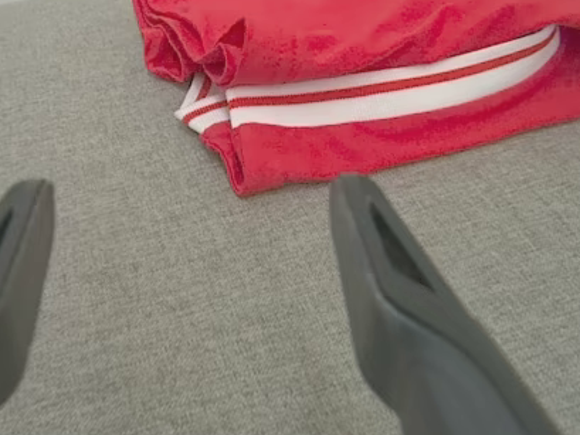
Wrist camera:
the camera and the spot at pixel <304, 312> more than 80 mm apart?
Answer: yes
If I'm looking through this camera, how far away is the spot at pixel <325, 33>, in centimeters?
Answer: The spot at pixel <325, 33> appears at a camera distance of 23.2 cm.
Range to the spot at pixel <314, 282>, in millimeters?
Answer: The camera sees the spot at pixel <314, 282> at a depth of 203 mm.
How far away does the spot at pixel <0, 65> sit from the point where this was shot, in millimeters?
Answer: The depth of the spot at pixel <0, 65> is 311 mm.
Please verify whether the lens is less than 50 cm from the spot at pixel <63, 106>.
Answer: yes
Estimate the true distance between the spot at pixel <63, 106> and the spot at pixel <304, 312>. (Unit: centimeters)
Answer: The 3D distance between the spot at pixel <63, 106> and the spot at pixel <304, 312> comes to 14.5 cm.
